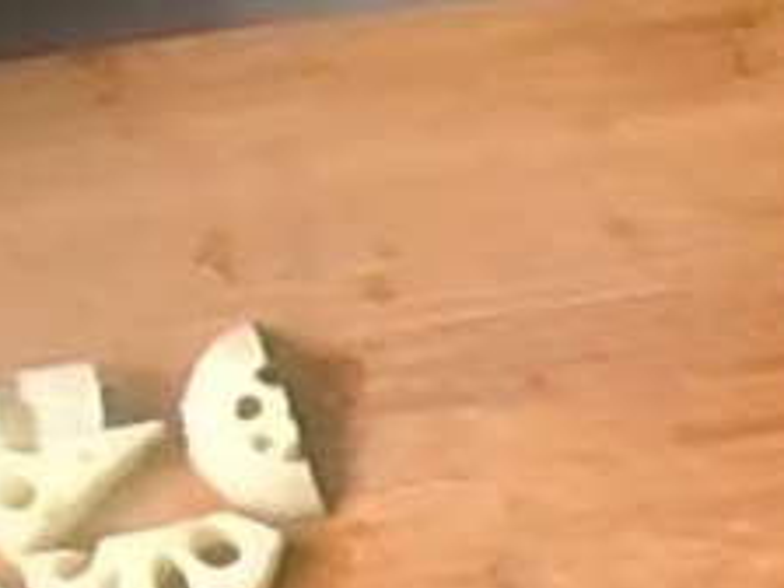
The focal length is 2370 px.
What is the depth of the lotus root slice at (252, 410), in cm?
55.1
